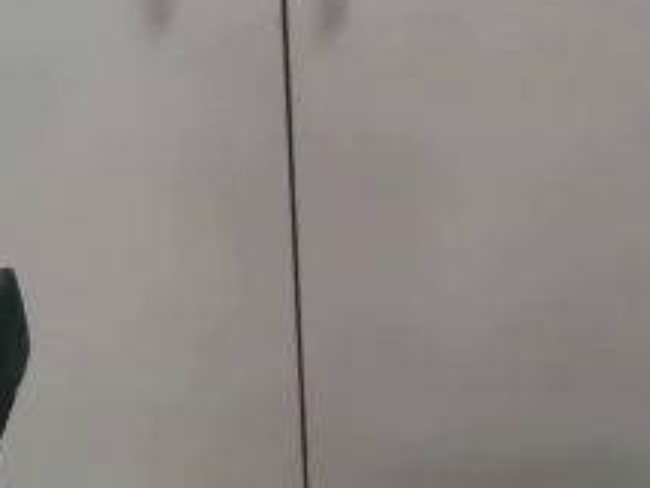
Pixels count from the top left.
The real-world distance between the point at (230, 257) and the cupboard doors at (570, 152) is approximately 0.180 m.
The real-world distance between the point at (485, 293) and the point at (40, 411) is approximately 0.284 m.
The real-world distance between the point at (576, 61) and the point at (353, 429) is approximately 0.273 m.
